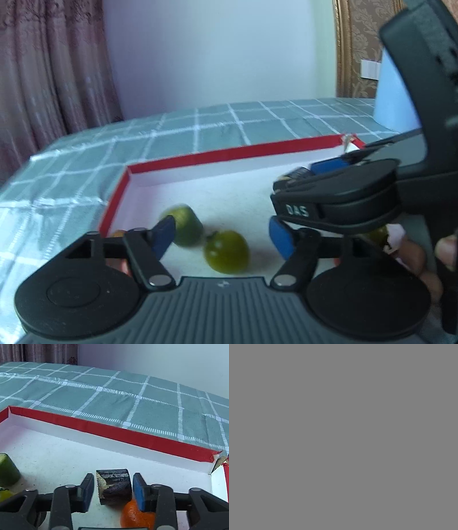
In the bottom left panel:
camera depth of the red-rimmed white tray at pixel x=115, y=430 = 0.22 m
depth reading for the orange at pixel x=135, y=516 = 0.13 m
nearest to cam (the spot at x=21, y=475|the spot at x=206, y=431) = the spot at x=21, y=475
distance camera to the spot at x=216, y=447 = 0.27 m
the orange at pixel x=135, y=516 ↔ the spot at x=4, y=380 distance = 0.49 m
